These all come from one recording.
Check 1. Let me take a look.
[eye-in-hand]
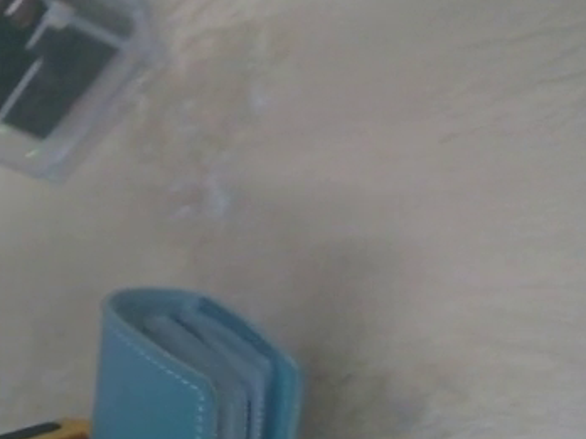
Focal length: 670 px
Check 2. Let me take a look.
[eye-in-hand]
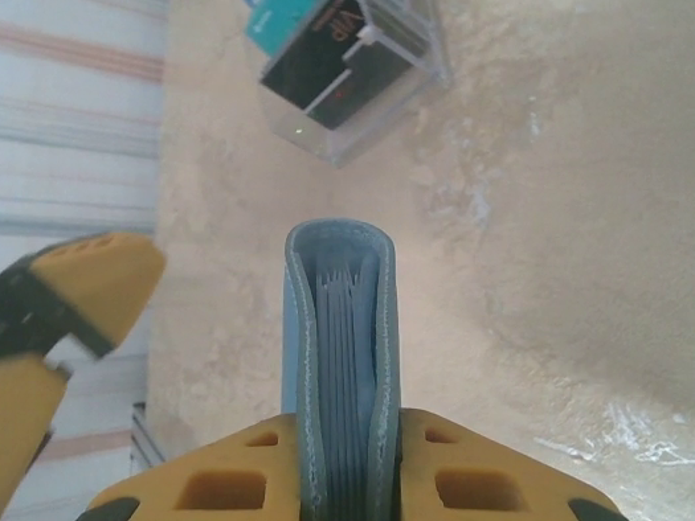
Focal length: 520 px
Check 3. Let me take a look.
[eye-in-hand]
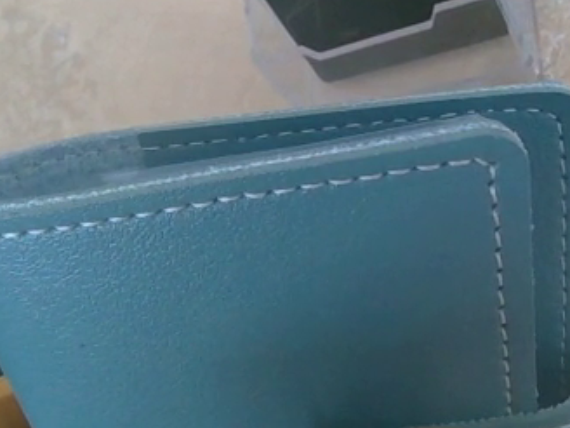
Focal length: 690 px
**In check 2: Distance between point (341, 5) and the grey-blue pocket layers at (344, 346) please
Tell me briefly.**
Taking depth into account, point (341, 5) and the grey-blue pocket layers at (344, 346) are 207mm apart.

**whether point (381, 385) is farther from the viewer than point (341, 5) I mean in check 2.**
No

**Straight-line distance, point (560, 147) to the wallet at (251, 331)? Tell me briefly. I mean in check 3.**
The direct distance between point (560, 147) and the wallet at (251, 331) works out to 44mm.

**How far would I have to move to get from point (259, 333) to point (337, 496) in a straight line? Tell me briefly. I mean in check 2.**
From point (259, 333) to point (337, 496) it is 358mm.

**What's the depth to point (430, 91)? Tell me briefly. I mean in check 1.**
The range from the camera to point (430, 91) is 197mm.

